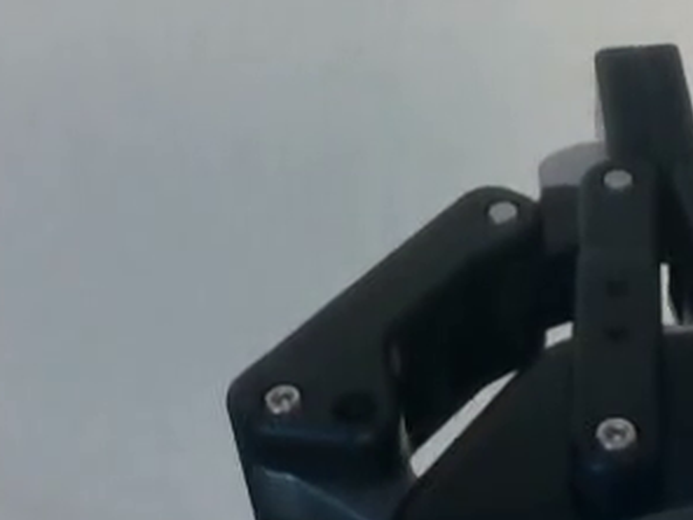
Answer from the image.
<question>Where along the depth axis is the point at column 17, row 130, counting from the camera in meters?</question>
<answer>0.574 metres</answer>
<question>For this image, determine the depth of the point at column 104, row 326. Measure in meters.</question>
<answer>0.635 metres</answer>
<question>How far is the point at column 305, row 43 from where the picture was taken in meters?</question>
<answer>0.529 metres</answer>
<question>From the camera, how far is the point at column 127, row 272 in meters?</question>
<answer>0.613 metres</answer>
